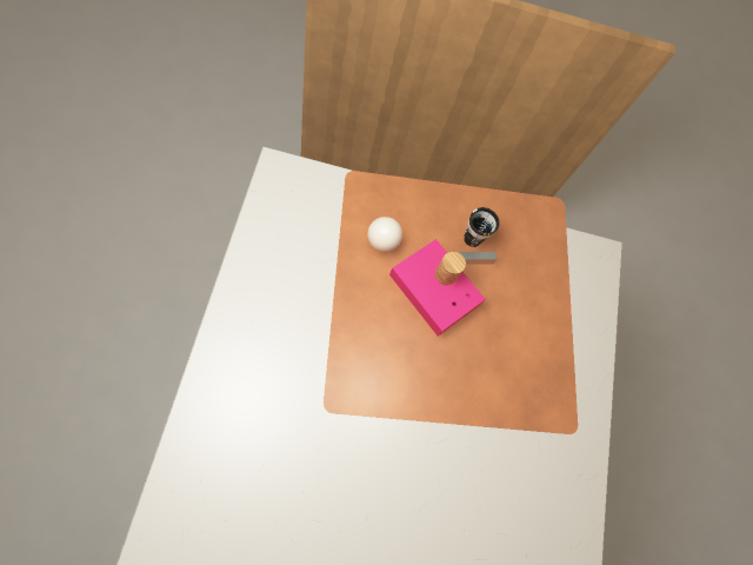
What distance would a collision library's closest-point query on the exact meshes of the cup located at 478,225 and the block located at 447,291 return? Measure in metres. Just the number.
0.05
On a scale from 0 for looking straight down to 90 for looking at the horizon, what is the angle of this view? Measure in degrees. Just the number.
22
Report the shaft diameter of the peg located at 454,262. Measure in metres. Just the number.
0.04
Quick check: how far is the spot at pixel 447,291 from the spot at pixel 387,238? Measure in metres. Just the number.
0.13
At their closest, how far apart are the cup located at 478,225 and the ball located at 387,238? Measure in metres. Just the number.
0.11
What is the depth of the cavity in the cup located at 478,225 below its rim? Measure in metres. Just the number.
0.07
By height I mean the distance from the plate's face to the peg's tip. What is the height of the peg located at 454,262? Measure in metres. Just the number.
0.05
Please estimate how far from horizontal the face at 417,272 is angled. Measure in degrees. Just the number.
0
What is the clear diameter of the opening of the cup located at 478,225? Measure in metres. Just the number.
0.04
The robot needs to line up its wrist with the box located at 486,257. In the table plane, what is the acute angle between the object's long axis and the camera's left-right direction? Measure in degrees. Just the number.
3
